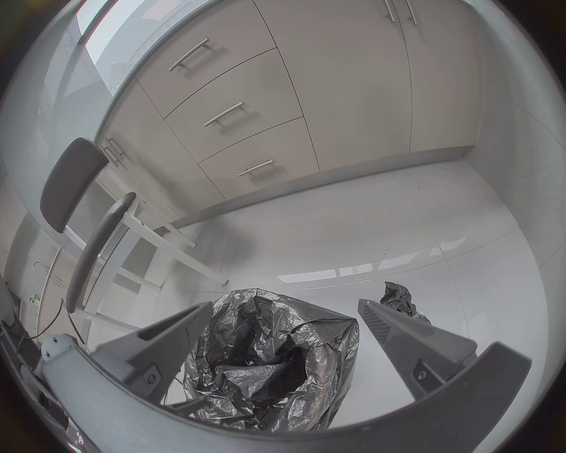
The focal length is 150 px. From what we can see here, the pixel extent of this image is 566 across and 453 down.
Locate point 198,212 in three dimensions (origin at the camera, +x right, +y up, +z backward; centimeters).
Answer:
(-52.2, 8.8, -87.1)

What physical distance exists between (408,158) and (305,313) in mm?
753

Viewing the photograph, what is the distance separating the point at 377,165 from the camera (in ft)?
1.90

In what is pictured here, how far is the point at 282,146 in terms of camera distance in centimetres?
50.4

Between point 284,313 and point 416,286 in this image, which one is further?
point 416,286

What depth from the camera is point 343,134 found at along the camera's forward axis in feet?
1.48

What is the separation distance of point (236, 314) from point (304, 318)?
10.8 cm

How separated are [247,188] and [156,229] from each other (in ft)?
3.16

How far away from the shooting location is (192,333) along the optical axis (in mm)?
62

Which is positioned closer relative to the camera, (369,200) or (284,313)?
(284,313)

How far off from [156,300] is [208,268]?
1.737ft

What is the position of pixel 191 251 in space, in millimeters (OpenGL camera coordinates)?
(-514, -138, -773)

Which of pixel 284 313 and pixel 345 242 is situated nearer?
pixel 284 313

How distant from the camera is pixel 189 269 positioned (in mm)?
693

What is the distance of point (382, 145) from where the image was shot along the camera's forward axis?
461mm

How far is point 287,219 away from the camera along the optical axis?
647 mm

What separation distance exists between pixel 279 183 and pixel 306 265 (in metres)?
0.36

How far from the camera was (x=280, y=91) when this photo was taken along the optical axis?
360mm

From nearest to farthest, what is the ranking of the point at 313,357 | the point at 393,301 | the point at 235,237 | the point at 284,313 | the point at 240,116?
1. the point at 313,357
2. the point at 284,313
3. the point at 393,301
4. the point at 240,116
5. the point at 235,237

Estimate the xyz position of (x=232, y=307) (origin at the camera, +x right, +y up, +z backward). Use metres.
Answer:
(-0.081, -0.130, -0.222)

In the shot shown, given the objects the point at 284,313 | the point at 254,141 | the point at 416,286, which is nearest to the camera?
the point at 284,313

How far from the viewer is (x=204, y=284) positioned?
0.59m

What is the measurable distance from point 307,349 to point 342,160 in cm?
58.2
